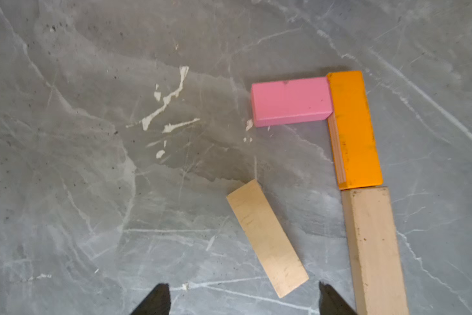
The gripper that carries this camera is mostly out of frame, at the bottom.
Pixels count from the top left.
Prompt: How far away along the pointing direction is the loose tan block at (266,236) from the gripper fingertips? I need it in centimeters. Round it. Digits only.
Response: 5

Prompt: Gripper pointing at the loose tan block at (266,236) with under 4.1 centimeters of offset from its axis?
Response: Yes.

